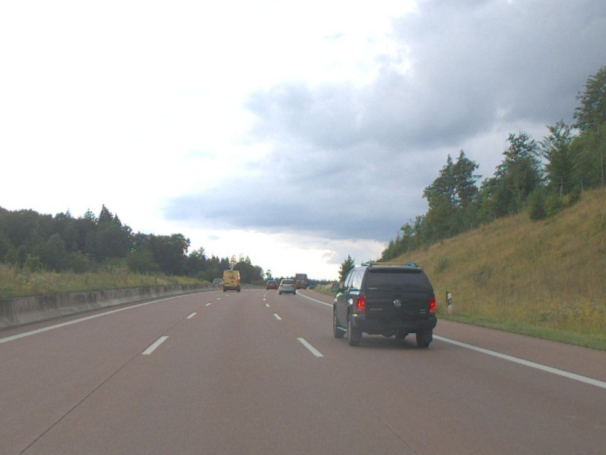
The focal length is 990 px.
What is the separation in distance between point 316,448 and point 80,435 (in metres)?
2.29

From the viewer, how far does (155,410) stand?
36.6ft

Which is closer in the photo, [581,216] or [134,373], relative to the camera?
[134,373]

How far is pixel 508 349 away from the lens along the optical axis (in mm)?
22256

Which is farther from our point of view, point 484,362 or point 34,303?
point 34,303

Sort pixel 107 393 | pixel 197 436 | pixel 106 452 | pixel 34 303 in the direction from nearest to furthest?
pixel 106 452 < pixel 197 436 < pixel 107 393 < pixel 34 303

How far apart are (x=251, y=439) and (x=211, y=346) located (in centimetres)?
1238

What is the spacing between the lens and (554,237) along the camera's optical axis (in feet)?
198

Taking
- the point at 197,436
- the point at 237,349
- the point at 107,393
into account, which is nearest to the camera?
the point at 197,436

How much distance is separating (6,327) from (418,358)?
12987 mm

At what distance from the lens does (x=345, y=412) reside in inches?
446

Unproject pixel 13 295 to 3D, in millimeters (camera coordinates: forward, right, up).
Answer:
(29586, -8803, -1961)

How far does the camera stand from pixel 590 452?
9026mm

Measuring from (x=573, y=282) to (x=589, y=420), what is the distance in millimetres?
34402

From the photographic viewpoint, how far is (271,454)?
8.58 metres

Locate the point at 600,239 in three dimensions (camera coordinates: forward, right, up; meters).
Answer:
(51.90, 15.21, -0.64)

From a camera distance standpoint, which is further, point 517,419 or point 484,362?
point 484,362

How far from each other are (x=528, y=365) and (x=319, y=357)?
3.86 m

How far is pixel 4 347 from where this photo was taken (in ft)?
66.9

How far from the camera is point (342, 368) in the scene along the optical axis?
1691cm

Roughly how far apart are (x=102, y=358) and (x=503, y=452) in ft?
35.0

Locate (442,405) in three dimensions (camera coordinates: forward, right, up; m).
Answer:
(12.16, 1.70, -2.07)

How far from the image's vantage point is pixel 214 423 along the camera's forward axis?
403 inches
